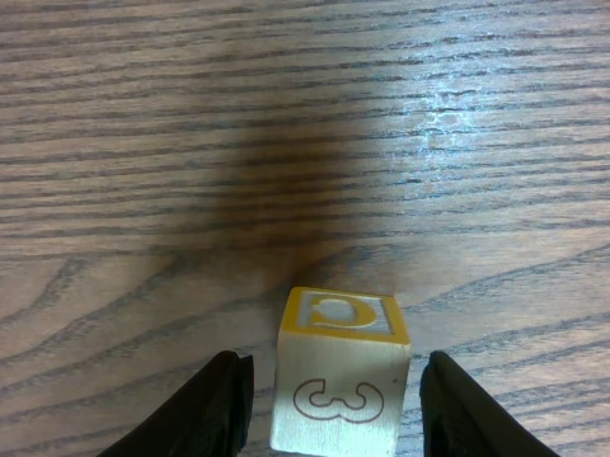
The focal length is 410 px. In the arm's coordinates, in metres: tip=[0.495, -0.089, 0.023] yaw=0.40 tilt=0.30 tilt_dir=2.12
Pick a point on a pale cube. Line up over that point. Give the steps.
Pale cube: pixel (342, 321)
Where the gripper would land: (319, 375)
Gap right in the image ≈ 0.005 m
Gap up in the image ≈ 0.012 m
Image right, in the arm's axes = (cos(yaw), sin(yaw)) = (cos(0.40), sin(0.40)) = (0.921, 0.389)
Image up, in the arm's axes = (-sin(yaw), cos(yaw)) = (-0.389, 0.921)
Move = gap right × image right + gap up × image up = 0.005 × (0.921, 0.389) + 0.012 × (-0.389, 0.921) = (0.000, 0.013) m
Target = tip + move = (0.495, -0.089) + (0.000, 0.013) = (0.495, -0.076) m
Length of the move = √(0.000² + 0.013²) = 0.013 m
Lined up to begin with (within 0.02 m)? 0.013 < 0.02, so yes
